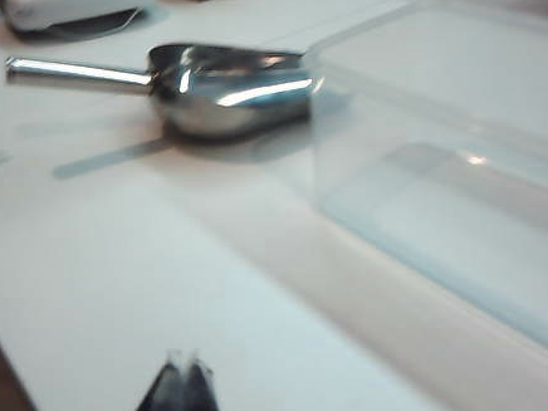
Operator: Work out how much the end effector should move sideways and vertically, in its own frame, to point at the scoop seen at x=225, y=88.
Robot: left 0.1 in, then down 3.7 in
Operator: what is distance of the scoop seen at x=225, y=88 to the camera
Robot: around 16.3 in
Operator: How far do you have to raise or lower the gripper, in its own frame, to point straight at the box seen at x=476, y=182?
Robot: down 4.9 in
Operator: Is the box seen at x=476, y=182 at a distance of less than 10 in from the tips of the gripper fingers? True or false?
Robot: false
